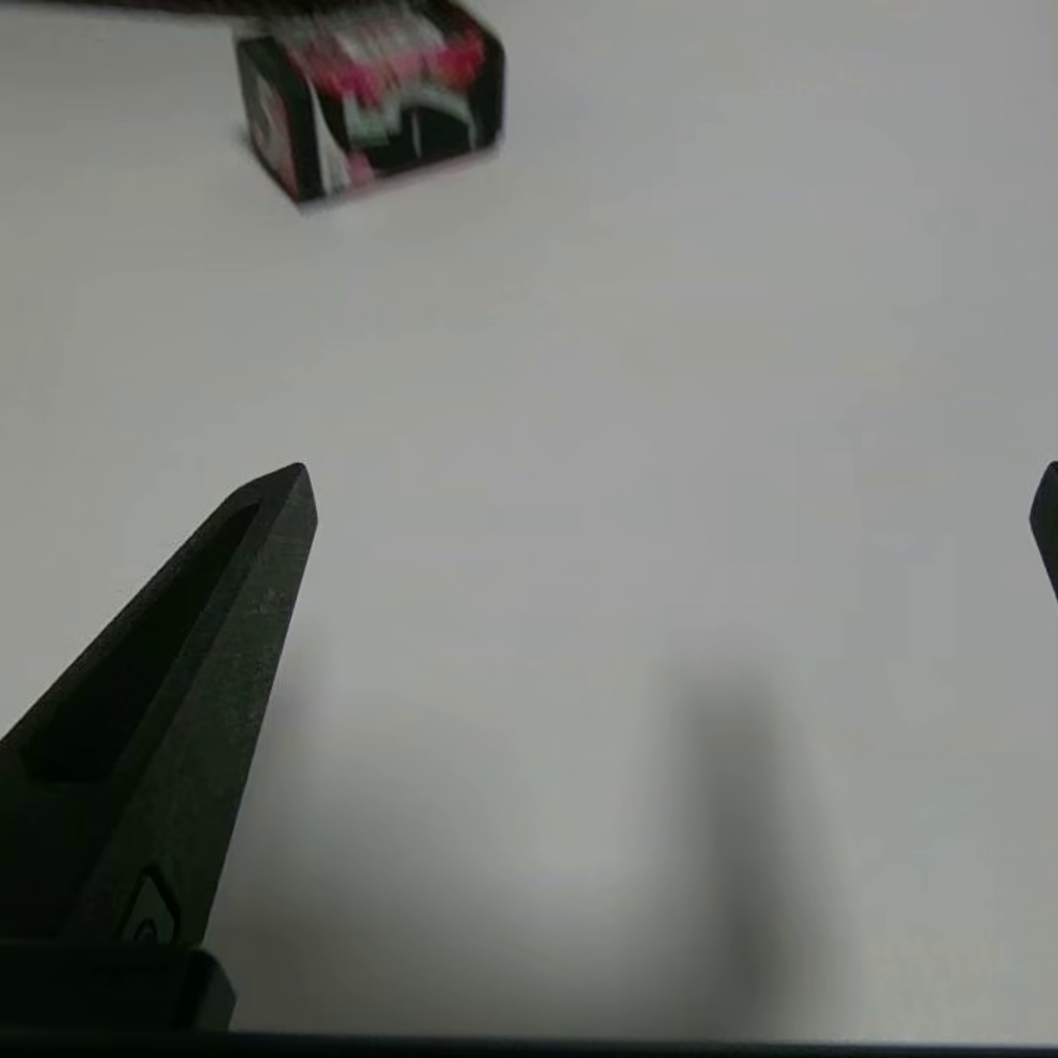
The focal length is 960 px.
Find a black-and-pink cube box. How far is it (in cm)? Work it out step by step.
Location: (375, 71)
Edges: (247, 115), (503, 51)
Apparent span = √((503 − 247)² + (115 − 51)²) = 264 px
Physical span ≈ 8.4 cm
Distance from the camera = focal length × physical span / apparent span = 960 × 8.4 / 264 = 30.5 cm
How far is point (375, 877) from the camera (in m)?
0.186
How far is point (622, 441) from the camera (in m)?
0.262
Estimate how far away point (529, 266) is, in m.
0.304
